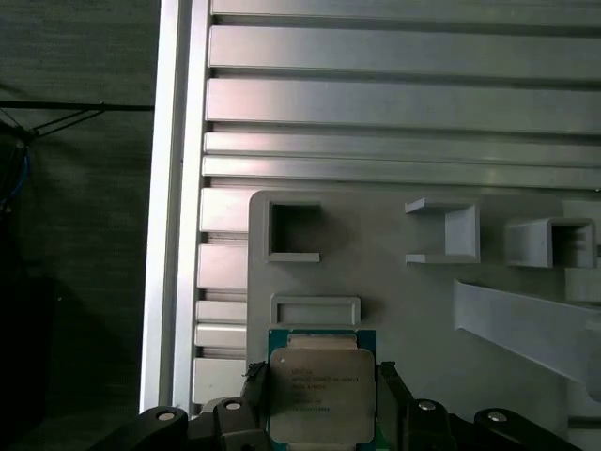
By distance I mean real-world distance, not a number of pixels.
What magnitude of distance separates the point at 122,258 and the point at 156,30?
2.327 feet

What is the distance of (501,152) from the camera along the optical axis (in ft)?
0.865

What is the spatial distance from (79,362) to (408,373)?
112.3 cm

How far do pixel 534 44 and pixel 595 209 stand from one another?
0.413ft

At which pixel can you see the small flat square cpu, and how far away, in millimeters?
[319,400], 149 millimeters

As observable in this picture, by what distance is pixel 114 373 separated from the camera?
42.12 inches

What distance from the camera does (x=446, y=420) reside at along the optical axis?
102mm

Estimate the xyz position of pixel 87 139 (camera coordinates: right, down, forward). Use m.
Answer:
(-0.639, -0.272, 1.120)

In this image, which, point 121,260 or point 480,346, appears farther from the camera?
point 121,260

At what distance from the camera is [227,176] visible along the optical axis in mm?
265

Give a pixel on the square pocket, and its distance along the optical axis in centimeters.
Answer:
[293,230], 25.6 centimeters

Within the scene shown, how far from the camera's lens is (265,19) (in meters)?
0.272

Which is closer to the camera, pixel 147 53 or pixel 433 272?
pixel 433 272

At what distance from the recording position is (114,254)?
3.592 ft

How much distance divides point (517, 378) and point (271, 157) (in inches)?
8.95

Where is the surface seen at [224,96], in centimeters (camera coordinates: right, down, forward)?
(-5.3, -9.6, 26.8)

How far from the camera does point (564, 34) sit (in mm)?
268

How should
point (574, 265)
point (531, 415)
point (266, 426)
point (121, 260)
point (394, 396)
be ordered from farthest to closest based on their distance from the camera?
point (121, 260)
point (531, 415)
point (574, 265)
point (266, 426)
point (394, 396)

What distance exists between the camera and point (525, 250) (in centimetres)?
23.4

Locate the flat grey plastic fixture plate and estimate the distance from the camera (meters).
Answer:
[422, 309], 0.252 meters
